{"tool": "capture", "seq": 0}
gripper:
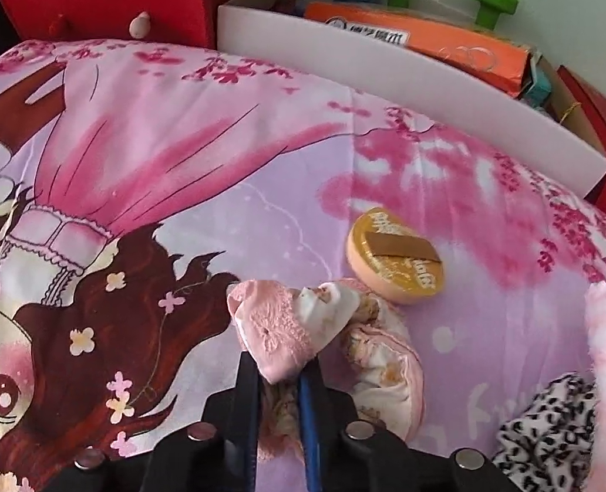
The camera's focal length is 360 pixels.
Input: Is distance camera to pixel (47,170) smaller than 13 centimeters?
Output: no
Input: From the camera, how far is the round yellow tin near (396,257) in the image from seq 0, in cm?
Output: 15.6 centimeters
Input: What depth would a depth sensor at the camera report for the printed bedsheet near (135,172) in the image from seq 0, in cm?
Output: 18.4 centimeters
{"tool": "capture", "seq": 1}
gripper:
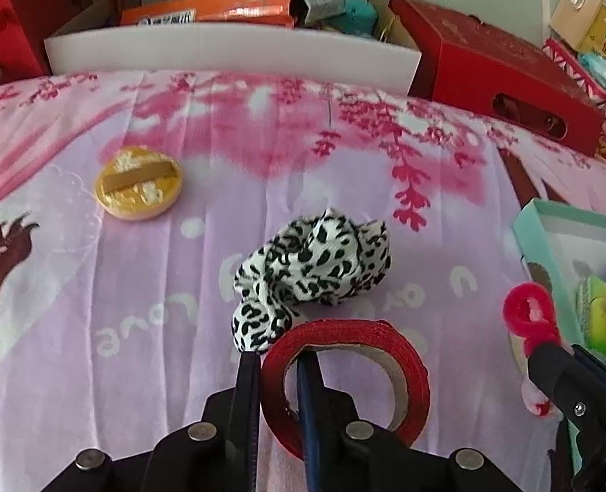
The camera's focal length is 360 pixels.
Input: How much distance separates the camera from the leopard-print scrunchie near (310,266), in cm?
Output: 14.5 centimeters
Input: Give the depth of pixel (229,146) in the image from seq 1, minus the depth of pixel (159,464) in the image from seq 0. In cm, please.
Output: 18.0 centimeters
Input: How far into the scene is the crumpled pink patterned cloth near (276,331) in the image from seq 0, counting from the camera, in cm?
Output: 10.9 centimeters
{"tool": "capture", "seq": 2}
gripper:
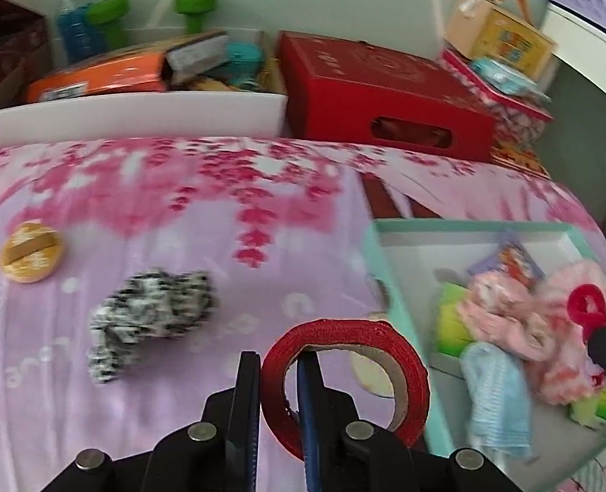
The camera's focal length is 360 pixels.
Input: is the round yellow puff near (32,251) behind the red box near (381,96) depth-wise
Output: no
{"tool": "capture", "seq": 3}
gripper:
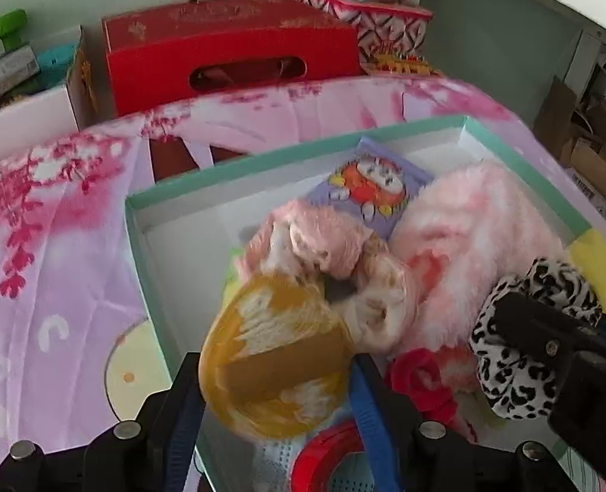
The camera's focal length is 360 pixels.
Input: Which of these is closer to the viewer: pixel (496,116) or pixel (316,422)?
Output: pixel (316,422)
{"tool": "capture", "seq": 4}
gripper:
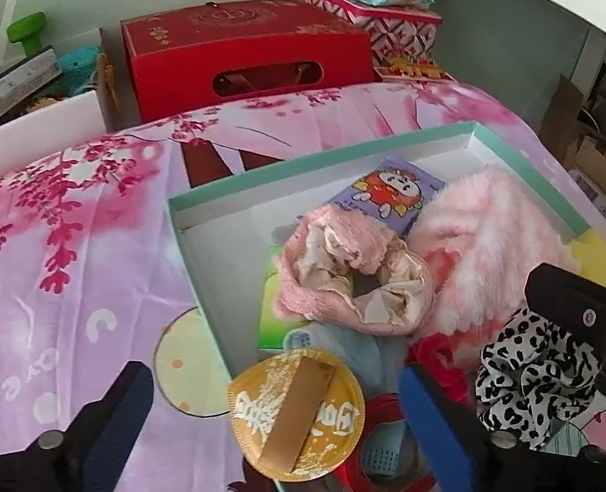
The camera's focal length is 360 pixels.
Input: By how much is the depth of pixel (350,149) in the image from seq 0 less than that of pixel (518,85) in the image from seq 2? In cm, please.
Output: 29.3 centimeters
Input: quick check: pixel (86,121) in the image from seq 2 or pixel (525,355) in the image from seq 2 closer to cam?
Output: pixel (525,355) in the image from seq 2
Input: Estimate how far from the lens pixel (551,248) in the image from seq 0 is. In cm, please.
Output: 21.3 centimeters
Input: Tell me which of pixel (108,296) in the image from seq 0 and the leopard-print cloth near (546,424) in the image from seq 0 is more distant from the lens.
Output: pixel (108,296) in the image from seq 0
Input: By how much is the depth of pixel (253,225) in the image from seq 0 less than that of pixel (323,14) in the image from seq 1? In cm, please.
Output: 16.9 centimeters
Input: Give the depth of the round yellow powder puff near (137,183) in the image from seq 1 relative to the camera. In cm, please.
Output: 18.8 centimeters
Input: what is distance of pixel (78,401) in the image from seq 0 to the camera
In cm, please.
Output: 11.3 centimeters
